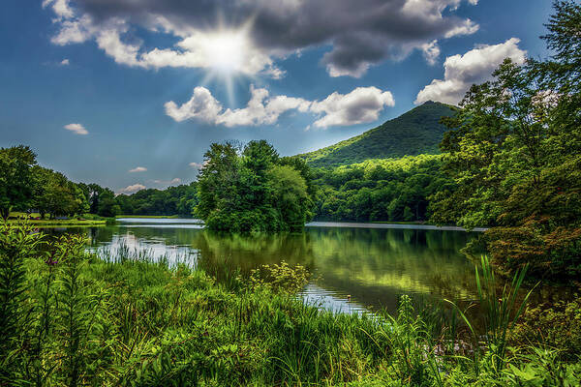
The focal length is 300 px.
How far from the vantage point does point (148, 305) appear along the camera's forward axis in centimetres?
552

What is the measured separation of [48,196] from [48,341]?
64.6m

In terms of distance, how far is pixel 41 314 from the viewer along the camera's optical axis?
161 cm

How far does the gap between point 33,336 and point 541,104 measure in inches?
844

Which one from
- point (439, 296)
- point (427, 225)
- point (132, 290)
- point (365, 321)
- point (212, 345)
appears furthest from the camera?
point (427, 225)

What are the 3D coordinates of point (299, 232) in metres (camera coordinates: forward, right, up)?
(42.69, 1.33, -5.67)

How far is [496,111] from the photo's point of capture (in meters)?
17.6

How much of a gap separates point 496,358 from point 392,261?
1530 cm

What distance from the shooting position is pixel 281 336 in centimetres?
399

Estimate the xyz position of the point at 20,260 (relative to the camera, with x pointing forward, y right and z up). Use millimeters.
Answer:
(1383, -1264, -315)

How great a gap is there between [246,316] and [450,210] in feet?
64.0

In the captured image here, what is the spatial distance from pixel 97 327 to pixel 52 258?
0.47 m

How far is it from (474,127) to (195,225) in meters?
53.1

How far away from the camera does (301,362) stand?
362 centimetres

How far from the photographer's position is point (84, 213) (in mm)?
79938

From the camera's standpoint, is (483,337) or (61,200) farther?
(61,200)

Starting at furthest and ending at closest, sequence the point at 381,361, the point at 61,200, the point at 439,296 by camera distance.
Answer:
the point at 61,200
the point at 439,296
the point at 381,361

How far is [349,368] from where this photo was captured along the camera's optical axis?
331 cm

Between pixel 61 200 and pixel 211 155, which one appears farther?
pixel 61 200

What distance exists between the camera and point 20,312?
1.48 meters

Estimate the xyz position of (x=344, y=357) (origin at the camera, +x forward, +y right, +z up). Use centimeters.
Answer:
(368, 67, -205)

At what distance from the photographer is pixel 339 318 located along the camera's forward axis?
525cm

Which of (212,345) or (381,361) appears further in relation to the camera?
(381,361)
